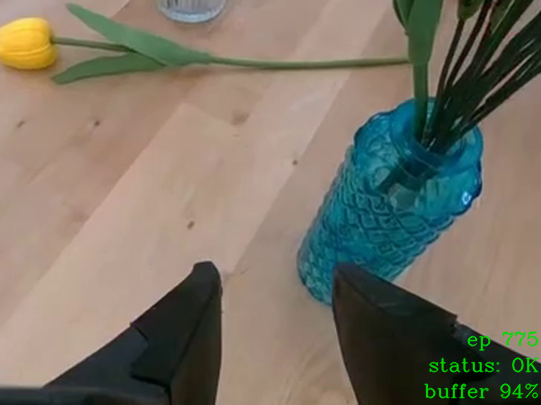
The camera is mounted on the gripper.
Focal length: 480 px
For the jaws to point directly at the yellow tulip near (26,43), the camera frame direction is up.
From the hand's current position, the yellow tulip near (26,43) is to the left.
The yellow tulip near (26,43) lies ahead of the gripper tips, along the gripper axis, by 259 millimeters.
